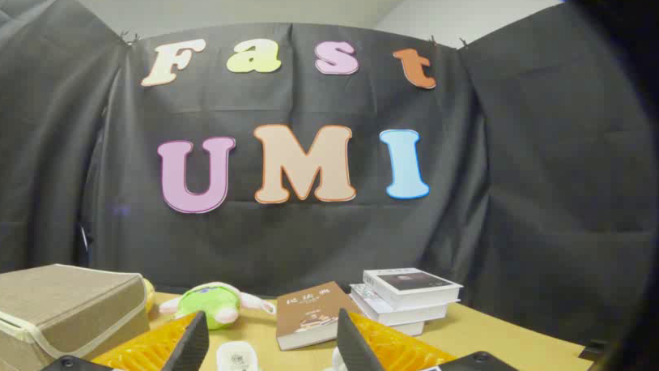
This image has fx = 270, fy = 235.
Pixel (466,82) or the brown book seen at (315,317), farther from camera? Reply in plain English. It's pixel (466,82).
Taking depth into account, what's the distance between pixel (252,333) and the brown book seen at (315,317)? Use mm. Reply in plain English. Close to 144 mm.
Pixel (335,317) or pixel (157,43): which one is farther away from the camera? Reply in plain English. Pixel (157,43) is deeper.
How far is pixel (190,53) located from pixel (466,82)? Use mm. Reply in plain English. 1382 mm
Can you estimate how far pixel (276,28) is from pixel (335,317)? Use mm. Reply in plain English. Around 1389 mm.
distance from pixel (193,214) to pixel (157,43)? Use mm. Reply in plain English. Looks like 1066 mm.
